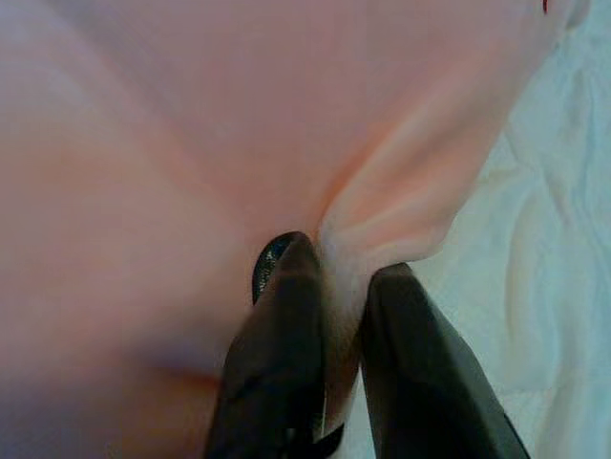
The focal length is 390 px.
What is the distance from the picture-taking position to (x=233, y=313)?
9.0cm

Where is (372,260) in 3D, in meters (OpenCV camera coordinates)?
(0.014, 0.007, 0.082)

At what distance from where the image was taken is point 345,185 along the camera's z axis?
0.101 m

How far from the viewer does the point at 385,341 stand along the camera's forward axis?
0.065 meters

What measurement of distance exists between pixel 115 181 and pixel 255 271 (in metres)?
0.038

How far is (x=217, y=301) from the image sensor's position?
0.090m

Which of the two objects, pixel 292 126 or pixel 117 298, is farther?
pixel 292 126

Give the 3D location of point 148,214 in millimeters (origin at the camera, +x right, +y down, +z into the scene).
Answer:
(-36, -3, 89)

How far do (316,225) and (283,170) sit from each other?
17mm

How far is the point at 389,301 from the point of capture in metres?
0.069

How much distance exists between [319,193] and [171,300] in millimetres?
45

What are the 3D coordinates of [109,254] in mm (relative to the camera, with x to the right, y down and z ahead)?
(-42, 6, 85)

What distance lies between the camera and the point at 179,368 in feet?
0.280

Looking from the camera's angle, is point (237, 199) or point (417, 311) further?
point (237, 199)

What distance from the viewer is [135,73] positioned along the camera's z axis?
0.091 meters

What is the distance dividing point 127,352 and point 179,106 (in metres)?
0.058

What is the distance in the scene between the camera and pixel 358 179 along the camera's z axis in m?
0.099

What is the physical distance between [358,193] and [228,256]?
0.116 ft

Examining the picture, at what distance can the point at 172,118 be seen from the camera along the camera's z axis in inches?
3.73

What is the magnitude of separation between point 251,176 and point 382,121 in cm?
3.9

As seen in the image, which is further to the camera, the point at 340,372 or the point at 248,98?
the point at 248,98
